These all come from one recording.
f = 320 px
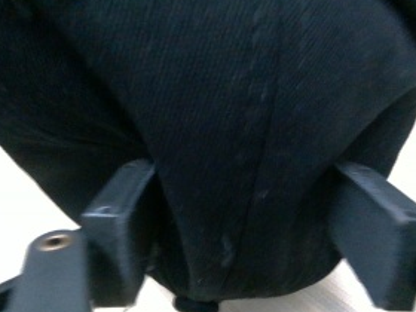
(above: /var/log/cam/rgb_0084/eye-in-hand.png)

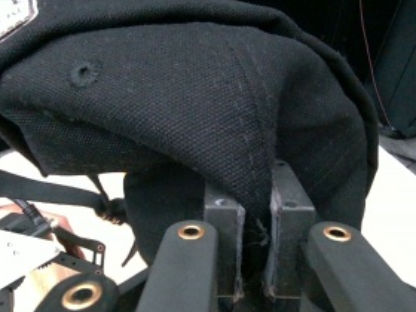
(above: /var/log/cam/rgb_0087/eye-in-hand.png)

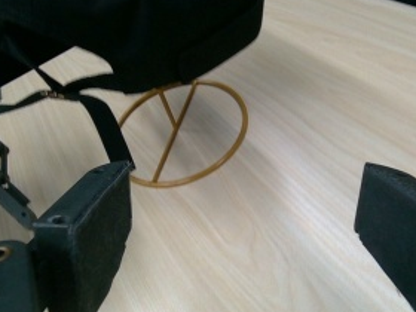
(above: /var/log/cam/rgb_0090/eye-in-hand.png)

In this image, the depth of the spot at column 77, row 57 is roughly 20.8 in.
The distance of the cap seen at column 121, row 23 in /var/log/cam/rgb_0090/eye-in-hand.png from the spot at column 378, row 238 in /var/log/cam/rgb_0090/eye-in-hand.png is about 6.6 in.
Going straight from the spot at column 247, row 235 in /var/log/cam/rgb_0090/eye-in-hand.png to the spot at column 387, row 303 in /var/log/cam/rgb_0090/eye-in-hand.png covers 4.2 in.
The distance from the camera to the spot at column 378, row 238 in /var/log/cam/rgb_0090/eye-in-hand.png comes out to 3.4 in.
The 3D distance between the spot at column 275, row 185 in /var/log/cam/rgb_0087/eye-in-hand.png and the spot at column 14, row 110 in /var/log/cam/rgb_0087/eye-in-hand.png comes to 2.9 in.
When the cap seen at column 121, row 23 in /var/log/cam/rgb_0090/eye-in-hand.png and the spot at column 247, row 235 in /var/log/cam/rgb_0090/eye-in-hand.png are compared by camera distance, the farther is the spot at column 247, row 235 in /var/log/cam/rgb_0090/eye-in-hand.png.
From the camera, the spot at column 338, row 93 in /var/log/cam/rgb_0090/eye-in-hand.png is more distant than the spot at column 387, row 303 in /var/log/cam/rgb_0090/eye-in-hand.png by 4.9 in.
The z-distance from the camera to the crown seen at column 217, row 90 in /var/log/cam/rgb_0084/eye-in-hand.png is 3.3 in.
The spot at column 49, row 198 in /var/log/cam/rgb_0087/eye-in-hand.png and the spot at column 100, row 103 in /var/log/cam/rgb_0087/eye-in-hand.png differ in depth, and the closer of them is the spot at column 100, row 103 in /var/log/cam/rgb_0087/eye-in-hand.png.
